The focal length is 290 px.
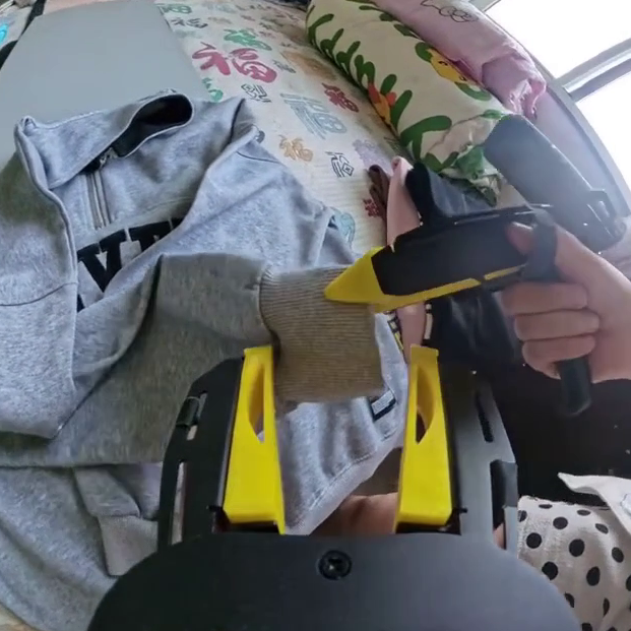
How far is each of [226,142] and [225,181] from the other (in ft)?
0.434

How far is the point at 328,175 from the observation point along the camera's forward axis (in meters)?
0.617

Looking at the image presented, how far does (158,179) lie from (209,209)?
142 mm

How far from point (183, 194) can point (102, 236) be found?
13.4 centimetres

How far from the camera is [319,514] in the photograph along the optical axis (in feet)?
1.059

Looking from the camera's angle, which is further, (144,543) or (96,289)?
(96,289)

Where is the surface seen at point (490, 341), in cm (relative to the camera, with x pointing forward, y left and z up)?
(57.9, -40.4, -5.6)

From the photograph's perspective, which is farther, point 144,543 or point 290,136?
point 290,136

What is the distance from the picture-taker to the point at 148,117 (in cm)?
35.5

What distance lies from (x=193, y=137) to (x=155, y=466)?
1.582ft

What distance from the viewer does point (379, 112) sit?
3.066ft

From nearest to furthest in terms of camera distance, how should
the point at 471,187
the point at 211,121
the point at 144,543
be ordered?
the point at 144,543, the point at 211,121, the point at 471,187

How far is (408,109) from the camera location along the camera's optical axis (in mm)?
807

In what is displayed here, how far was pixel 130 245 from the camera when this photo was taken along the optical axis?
0.327m

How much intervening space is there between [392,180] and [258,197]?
0.355m

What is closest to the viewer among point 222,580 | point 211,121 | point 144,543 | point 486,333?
point 222,580

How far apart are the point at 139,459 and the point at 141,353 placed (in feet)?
0.383

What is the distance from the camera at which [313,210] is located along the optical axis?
1.681ft

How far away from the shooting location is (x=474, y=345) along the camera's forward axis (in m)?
0.562

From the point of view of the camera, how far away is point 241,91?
587 millimetres

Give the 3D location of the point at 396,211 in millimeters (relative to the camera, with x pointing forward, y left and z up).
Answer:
(622, -185, 243)

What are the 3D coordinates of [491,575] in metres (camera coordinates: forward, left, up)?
(0.035, -0.035, -0.052)
